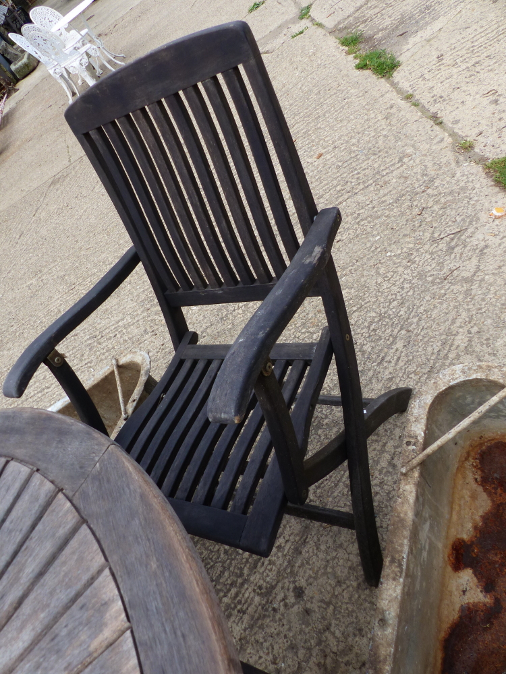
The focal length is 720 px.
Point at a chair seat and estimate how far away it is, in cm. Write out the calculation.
Location: (221, 450)
Edges: (185, 527), (276, 345)
Size in the image = sqrt((276 - 185)^2 + (527 - 345)^2) = 203 px
Actual size: about 39.5 cm
Distance = focal length * actual size / size in the image = 720 * 39.5 / 203 = 140.1 cm
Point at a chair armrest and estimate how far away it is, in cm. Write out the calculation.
Location: (270, 321)
Edges: (213, 420), (336, 208)
Size in the image = sqrt((336 - 213)^2 + (420 - 208)^2) = 245 px
Actual size: about 36.3 cm
Distance = focal length * actual size / size in the image = 720 * 36.3 / 245 = 106.7 cm
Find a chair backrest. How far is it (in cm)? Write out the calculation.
Location: (200, 165)
Edges: (160, 48), (243, 300)
Size in the image = sqrt((243 - 160)^2 + (300 - 48)^2) = 265 px
Actual size: about 51.7 cm
Distance = focal length * actual size / size in the image = 720 * 51.7 / 265 = 140.5 cm
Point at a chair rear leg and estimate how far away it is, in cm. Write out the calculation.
Location: (353, 426)
Edges: (329, 261), (375, 585)
Size in the image = sqrt((375 - 329)^2 + (585 - 261)^2) = 327 px
Actual size: about 60.0 cm
Distance = focal length * actual size / size in the image = 720 * 60.0 / 327 = 132.1 cm
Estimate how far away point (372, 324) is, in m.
1.95
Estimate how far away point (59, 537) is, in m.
1.01
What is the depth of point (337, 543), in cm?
157.5
